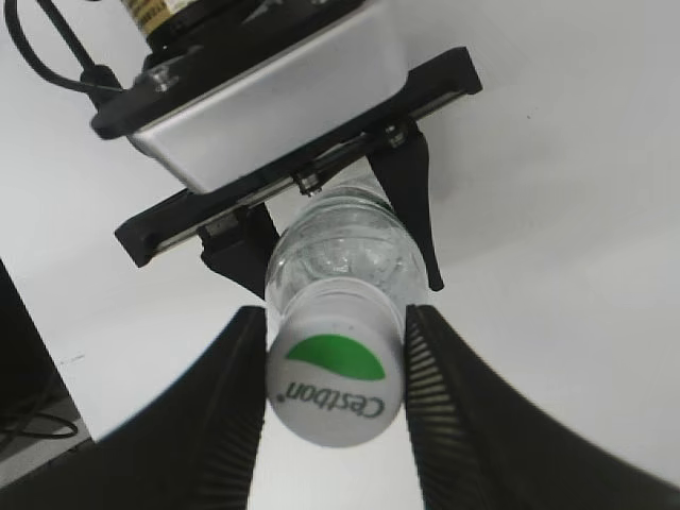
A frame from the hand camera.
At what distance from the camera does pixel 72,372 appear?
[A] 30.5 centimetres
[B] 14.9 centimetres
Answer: A
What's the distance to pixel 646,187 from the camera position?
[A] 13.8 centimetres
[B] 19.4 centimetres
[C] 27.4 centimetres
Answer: C
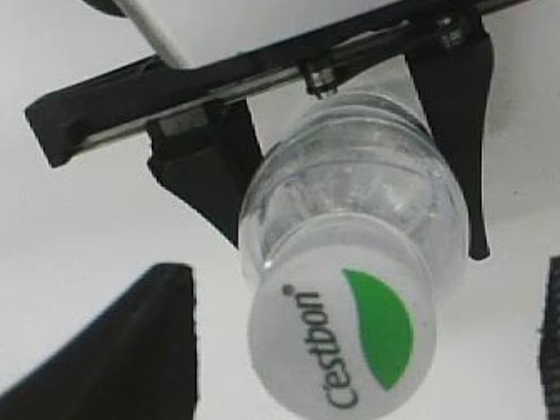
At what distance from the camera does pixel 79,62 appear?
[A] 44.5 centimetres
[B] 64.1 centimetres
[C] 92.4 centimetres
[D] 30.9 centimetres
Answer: D
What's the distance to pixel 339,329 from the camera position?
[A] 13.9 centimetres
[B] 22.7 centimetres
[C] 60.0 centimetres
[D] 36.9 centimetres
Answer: A
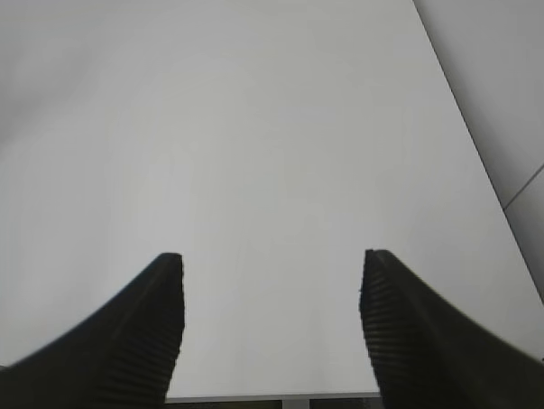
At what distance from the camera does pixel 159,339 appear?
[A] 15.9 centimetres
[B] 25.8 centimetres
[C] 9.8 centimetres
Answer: C
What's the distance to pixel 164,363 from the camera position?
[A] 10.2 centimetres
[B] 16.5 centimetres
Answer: A
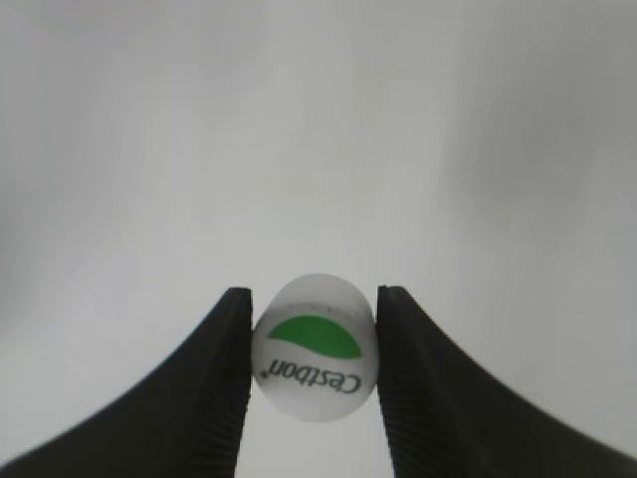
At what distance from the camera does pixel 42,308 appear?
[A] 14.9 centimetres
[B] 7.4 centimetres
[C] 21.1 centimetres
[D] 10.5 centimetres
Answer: C
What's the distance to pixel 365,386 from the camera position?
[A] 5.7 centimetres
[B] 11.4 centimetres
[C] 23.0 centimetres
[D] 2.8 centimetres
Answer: B
